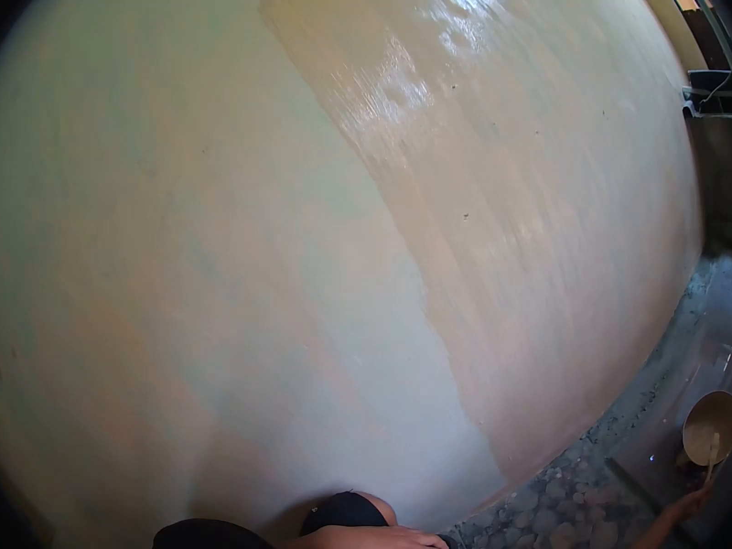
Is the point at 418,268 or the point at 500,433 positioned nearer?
the point at 418,268

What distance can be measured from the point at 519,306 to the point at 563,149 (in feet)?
0.814

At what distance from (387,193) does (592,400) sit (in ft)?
2.142

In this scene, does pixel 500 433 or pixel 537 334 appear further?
pixel 500 433

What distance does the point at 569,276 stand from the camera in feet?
1.158

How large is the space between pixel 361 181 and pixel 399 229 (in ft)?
0.219

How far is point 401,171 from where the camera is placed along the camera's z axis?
0.945 feet

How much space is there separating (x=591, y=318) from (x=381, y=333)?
396 millimetres

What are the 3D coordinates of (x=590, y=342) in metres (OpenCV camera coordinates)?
(0.425, 0.132, 0.397)

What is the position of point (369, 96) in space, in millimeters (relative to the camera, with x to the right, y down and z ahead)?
(3, -197, 267)

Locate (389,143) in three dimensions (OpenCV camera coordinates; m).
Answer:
(0.025, -0.141, 0.279)

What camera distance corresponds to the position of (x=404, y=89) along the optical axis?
26.9cm

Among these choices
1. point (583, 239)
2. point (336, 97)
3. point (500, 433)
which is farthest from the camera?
point (500, 433)

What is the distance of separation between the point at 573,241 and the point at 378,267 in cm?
30.8

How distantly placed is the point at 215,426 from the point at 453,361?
0.338 m

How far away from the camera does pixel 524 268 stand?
1.105ft

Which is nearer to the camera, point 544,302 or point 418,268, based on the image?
point 418,268

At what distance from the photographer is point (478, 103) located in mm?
283

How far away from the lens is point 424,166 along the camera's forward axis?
0.950 ft

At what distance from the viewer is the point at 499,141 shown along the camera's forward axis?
0.977 ft

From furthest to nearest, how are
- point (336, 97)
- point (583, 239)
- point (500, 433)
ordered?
point (500, 433)
point (583, 239)
point (336, 97)

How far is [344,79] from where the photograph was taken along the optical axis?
10.20 inches

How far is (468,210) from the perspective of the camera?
1.012 ft
